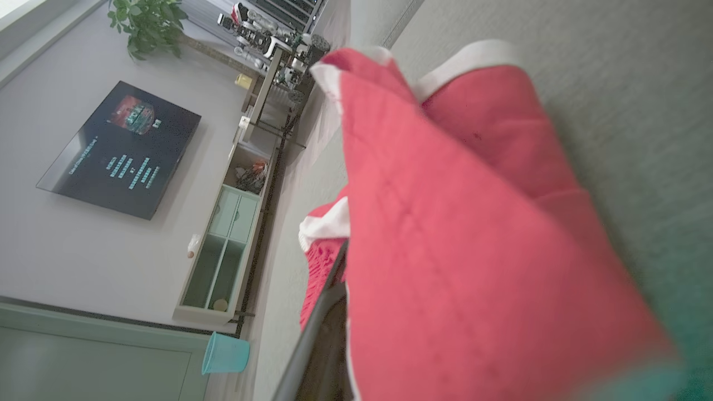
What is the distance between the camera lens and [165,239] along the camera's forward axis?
214.8 cm

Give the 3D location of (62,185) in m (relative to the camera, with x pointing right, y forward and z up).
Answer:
(-2.136, 1.895, 0.271)

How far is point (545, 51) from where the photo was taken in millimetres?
125

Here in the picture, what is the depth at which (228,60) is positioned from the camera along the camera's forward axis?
121.13 inches

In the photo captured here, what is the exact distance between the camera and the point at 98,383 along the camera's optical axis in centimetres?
212.7

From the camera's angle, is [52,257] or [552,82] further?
[52,257]

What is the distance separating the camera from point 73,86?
222.0 centimetres

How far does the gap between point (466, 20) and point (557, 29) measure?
83 mm

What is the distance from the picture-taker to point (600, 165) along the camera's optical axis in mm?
96

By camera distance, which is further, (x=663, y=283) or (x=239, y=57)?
(x=239, y=57)

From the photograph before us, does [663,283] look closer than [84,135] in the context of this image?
Yes

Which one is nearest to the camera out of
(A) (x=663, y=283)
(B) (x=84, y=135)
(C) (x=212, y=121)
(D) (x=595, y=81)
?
(A) (x=663, y=283)

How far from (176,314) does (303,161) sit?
1408mm

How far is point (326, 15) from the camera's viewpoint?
3380 millimetres

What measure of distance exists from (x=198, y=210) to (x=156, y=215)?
308 mm

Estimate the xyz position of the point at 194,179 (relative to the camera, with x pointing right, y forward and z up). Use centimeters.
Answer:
(-147.5, 246.8, 39.9)

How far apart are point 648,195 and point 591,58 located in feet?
0.202

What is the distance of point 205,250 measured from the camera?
209.1 centimetres

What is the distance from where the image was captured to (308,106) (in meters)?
2.682

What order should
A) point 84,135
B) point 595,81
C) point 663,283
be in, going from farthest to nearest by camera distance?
1. point 84,135
2. point 595,81
3. point 663,283

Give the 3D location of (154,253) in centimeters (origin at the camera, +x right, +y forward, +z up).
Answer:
(-155.1, 207.4, -23.5)

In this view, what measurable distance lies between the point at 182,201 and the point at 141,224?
1.163 ft

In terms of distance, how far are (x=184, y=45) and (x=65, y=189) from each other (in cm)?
205.7
